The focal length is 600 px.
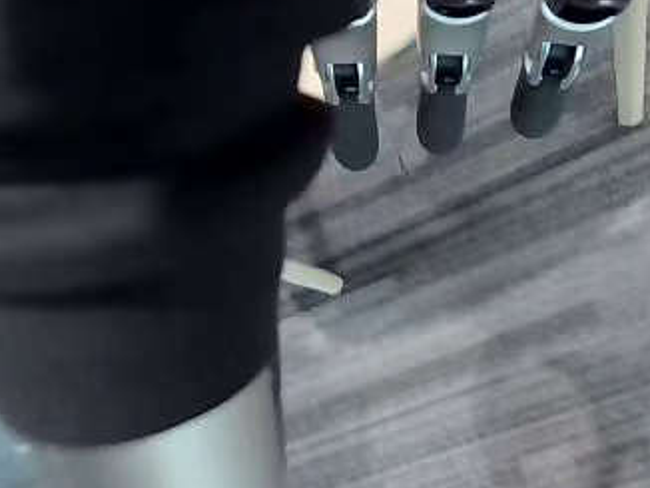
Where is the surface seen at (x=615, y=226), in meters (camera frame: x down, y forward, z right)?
(-0.016, 0.547, 0.281)

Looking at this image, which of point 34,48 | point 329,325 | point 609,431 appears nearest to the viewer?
point 34,48

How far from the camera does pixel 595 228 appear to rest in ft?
1.823

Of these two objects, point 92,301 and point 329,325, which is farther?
point 329,325

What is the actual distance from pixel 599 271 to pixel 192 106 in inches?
22.56

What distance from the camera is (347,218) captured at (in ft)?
2.208

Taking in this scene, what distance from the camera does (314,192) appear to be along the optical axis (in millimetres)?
694

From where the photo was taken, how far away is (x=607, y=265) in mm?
548

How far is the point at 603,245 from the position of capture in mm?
551

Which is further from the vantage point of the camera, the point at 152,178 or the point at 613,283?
the point at 613,283

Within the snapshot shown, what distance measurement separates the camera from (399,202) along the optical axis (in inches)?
25.48

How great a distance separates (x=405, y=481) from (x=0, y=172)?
629 mm

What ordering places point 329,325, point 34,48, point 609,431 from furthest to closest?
point 329,325
point 609,431
point 34,48

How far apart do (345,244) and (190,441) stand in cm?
61.1

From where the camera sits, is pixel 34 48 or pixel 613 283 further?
pixel 613 283

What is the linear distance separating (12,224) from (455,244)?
0.588 m

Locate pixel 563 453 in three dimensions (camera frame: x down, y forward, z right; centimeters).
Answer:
(19.9, 55.5, 22.5)

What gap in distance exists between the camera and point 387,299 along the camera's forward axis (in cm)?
64.3

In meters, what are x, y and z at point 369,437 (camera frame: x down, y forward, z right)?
(0.200, 0.640, 0.048)

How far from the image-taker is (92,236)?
0.169 feet

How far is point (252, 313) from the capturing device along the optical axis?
6.2 centimetres

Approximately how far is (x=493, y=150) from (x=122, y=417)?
59.1 cm
